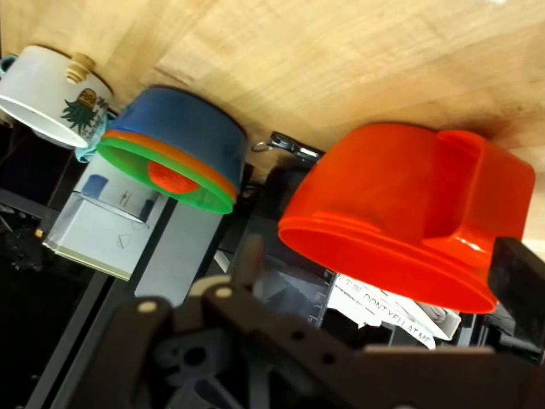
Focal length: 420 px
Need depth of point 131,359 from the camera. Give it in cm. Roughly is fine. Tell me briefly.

The z-distance from the camera to point 131,359 is 9 cm.

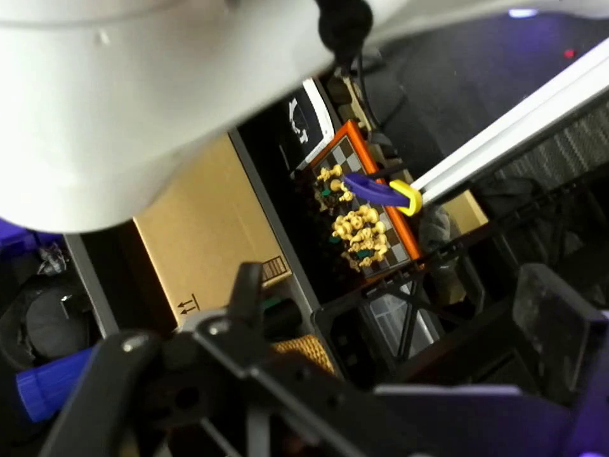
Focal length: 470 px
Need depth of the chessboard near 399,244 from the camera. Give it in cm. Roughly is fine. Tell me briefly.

The z-distance from the camera to the chessboard near 399,244 is 109 cm.

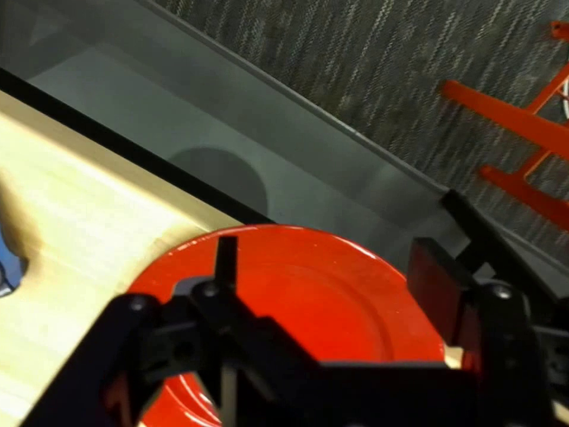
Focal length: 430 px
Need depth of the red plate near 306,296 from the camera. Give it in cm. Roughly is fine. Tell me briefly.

The z-distance from the camera to the red plate near 306,296 is 34 cm.

